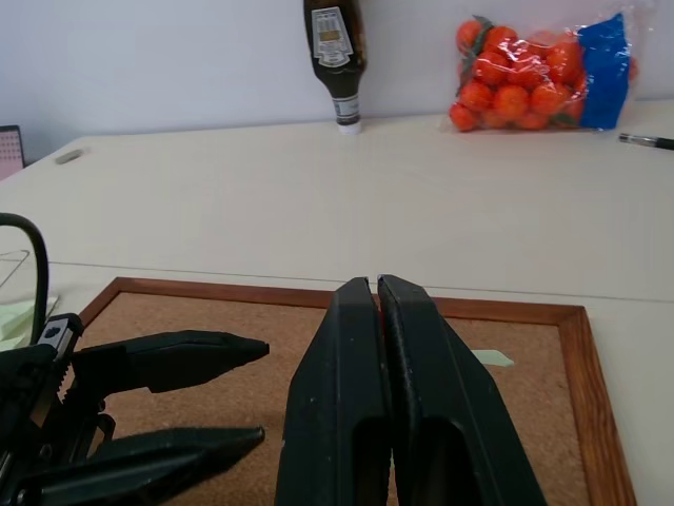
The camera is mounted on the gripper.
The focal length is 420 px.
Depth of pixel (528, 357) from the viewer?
~248 mm.
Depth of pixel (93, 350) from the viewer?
~176 mm.
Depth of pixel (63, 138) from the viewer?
~893 mm.
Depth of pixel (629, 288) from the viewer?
~290 mm.
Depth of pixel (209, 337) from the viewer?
~181 mm.
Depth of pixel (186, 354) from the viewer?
~179 mm.
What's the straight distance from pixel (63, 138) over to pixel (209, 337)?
~933 mm.
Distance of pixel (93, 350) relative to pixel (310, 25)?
~522 mm.
